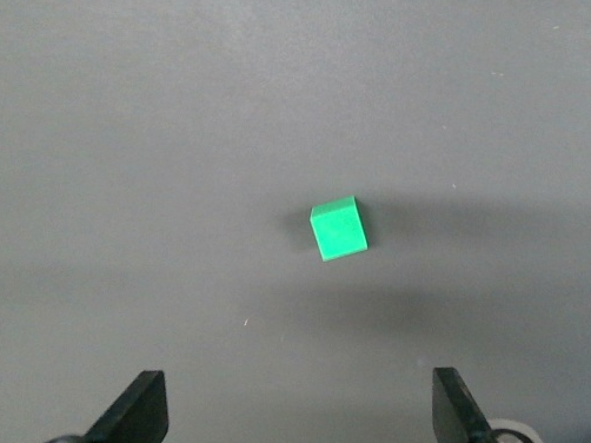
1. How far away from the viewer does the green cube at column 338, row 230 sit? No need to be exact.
13 inches.
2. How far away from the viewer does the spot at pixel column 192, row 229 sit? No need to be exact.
15 inches.
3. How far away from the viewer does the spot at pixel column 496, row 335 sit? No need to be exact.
15 inches.
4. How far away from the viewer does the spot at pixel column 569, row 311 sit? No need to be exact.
15 inches.
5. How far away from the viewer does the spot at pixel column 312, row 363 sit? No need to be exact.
16 inches.
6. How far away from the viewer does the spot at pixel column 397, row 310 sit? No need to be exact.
15 inches.
